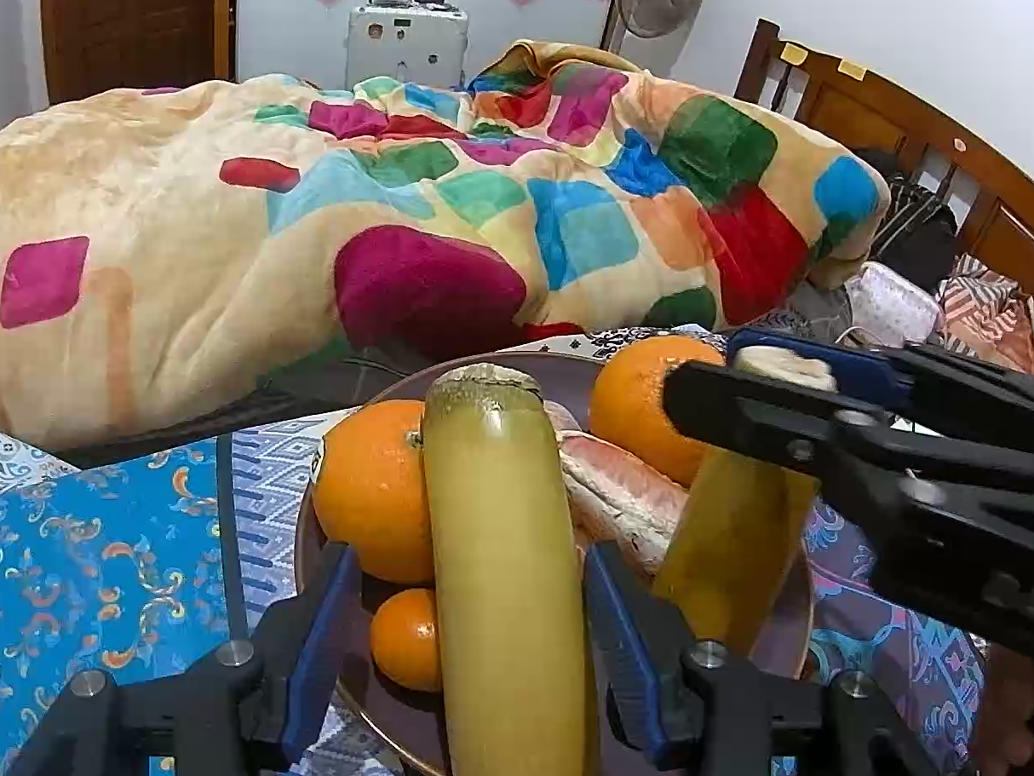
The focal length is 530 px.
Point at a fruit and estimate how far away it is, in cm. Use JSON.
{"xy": [370, 507], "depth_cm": 14.5}
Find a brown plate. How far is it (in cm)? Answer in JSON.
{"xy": [409, 721], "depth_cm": 13.0}
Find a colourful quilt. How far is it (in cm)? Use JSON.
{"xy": [134, 256], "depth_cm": 33.6}
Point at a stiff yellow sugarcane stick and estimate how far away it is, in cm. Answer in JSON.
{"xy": [508, 583], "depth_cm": 11.3}
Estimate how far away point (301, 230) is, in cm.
34.6
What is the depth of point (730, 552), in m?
0.118
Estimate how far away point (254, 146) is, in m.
0.504
